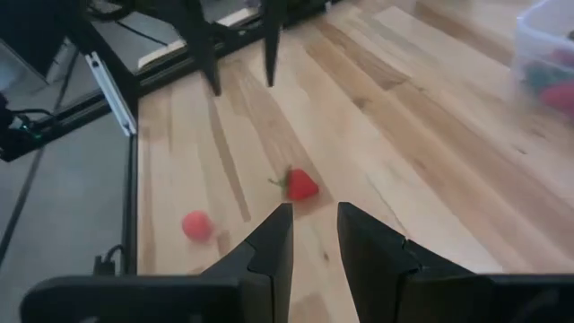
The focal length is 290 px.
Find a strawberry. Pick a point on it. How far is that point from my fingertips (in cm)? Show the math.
Where the fingertips would meet: pixel (316, 212), depth ≈ 10.9 cm
Strawberry: pixel (300, 187), depth ≈ 30.4 cm
Forward = object depth - fingertip depth = 30.4 - 10.9 = 19.5 cm
Right of the fingertips ≈ 0.1 cm
Down from the fingertips ≈ 0.7 cm
Straight-line distance = √(forward² + right² + down²) = √(19.5² + 0.1² + 0.7²) = 19.5 cm
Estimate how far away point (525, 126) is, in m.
0.295
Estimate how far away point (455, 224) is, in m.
0.257
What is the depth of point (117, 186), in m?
0.427
